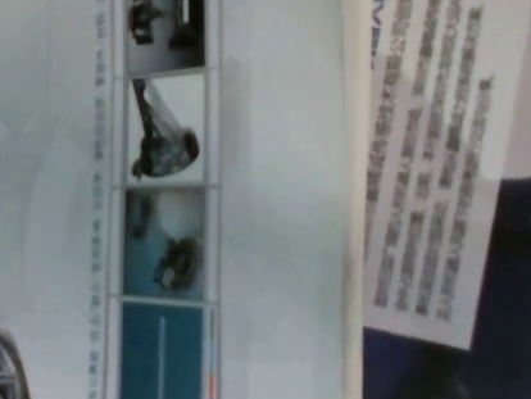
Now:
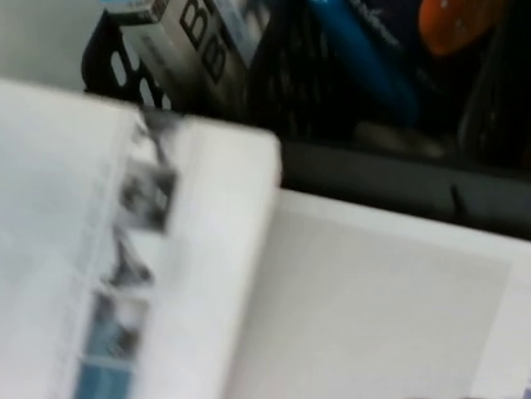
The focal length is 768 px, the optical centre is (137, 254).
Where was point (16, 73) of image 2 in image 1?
out of view
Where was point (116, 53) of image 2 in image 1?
out of view
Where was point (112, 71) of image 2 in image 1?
out of view
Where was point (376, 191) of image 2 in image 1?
out of view
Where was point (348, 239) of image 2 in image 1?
out of view
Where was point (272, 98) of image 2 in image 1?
out of view
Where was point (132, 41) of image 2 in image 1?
out of view
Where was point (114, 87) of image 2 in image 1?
out of view
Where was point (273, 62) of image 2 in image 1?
out of view
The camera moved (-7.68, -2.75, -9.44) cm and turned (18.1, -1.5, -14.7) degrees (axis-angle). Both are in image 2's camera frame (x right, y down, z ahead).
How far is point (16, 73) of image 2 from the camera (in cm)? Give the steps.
In image 1: out of view, so can't triangulate
Depth ≈ 49.3 cm
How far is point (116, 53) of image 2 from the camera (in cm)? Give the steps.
In image 1: out of view, so can't triangulate
Depth ≈ 36.0 cm
